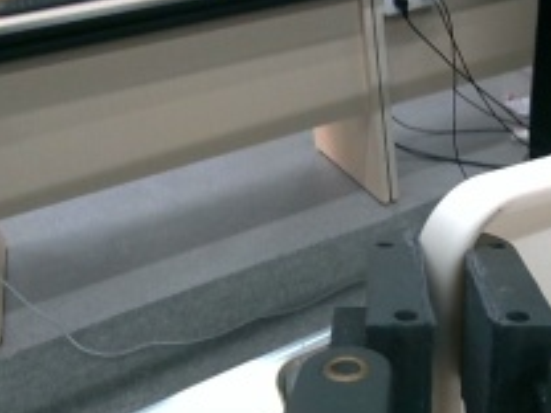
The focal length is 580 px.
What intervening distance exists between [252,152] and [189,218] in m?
0.505

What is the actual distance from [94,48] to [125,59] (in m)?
0.070

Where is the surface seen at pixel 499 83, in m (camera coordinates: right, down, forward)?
(0.823, -0.459, 2.035)

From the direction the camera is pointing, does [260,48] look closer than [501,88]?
Yes

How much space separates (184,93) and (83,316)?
0.686 m

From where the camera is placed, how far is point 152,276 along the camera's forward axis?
1820 mm

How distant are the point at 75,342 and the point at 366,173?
1.007 meters

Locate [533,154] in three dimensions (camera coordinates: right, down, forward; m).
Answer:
(0.758, -0.156, 1.599)

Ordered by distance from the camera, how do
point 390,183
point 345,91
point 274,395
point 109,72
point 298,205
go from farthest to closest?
point 298,205
point 390,183
point 345,91
point 109,72
point 274,395

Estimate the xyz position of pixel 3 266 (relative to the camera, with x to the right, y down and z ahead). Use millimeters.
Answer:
(-842, 194, 2009)

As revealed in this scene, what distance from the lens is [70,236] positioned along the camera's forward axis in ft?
7.038

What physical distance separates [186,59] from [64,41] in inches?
22.57

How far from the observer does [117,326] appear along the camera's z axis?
1.643 metres

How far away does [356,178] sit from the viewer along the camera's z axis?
6.792ft

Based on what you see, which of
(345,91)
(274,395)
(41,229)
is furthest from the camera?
(41,229)

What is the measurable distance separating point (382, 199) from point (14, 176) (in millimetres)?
1038

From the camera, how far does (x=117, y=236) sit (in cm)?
207.9

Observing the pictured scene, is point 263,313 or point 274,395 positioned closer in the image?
point 274,395

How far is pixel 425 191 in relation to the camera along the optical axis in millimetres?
1898

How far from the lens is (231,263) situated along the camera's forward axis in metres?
1.783

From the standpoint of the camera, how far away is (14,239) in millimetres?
2198

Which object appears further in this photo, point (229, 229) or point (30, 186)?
point (229, 229)

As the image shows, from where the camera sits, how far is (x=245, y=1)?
1.063 meters
